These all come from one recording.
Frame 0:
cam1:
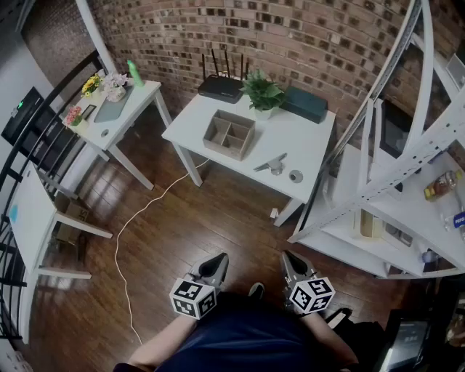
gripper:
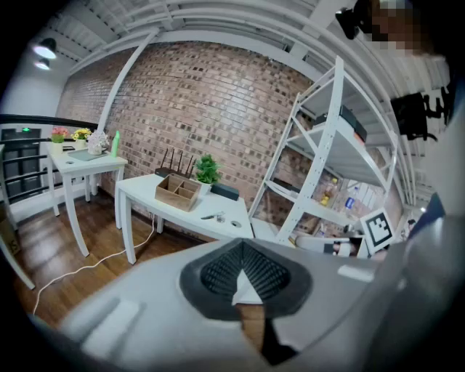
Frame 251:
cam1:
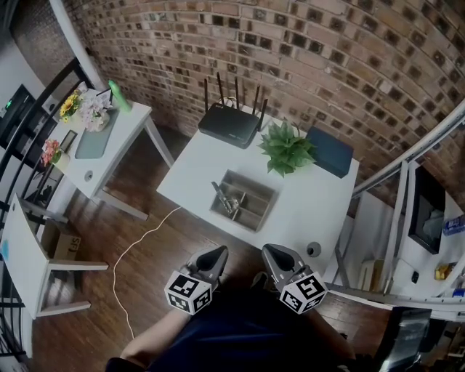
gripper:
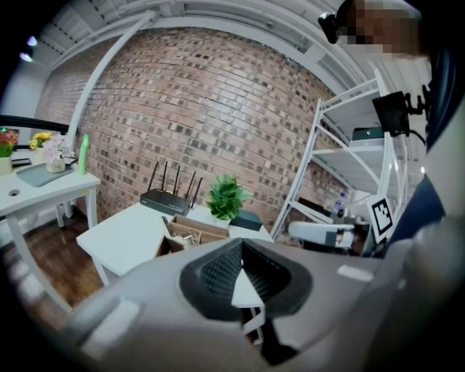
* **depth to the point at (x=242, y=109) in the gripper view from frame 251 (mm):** 676
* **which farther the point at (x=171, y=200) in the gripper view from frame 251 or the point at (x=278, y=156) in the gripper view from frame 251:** point at (x=278, y=156) in the gripper view from frame 251
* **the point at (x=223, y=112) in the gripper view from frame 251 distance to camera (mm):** 663
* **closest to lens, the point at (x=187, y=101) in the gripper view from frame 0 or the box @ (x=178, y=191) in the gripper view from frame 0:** box @ (x=178, y=191) in the gripper view from frame 0
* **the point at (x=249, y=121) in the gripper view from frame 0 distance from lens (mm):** 923
